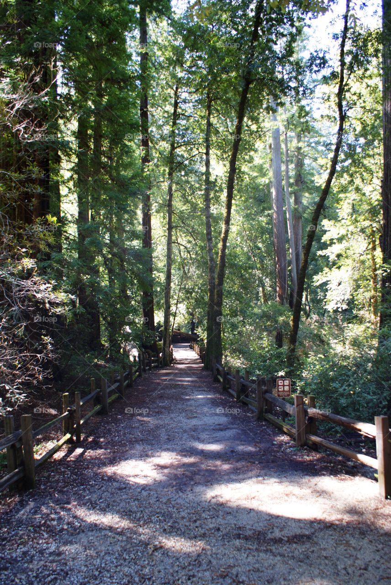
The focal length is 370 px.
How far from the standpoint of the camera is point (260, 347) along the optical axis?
15.8 m

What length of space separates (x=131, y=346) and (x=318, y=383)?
16.4 meters

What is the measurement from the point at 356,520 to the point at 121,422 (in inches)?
233

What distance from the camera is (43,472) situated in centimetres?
546

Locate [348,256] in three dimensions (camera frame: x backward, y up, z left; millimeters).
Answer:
(-13711, 1353, -5691)

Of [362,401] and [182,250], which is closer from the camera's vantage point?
[362,401]

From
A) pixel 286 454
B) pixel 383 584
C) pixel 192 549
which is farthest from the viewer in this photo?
pixel 286 454

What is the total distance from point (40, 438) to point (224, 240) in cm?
969

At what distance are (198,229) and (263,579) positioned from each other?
779 inches

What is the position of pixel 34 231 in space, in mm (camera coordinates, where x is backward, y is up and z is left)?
(-6523, 1089, 2845)

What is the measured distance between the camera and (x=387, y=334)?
300 inches

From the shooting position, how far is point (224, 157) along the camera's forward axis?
18672 mm

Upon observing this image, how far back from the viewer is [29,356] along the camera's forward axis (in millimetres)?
7762

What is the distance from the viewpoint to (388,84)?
31.8ft

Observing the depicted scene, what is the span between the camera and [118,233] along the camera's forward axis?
13.1 m

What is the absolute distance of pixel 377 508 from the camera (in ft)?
12.8

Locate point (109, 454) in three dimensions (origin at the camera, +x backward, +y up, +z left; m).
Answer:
(-6.38, -2.80, 1.48)

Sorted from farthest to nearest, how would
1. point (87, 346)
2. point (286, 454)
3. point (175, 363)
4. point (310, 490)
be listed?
point (175, 363) > point (87, 346) > point (286, 454) > point (310, 490)

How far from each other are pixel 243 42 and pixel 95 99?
5509 millimetres

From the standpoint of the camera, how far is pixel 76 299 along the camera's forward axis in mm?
9586

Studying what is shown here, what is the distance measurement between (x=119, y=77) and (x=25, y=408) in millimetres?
9586

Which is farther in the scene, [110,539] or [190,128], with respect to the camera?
[190,128]

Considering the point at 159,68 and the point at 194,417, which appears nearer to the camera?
the point at 194,417
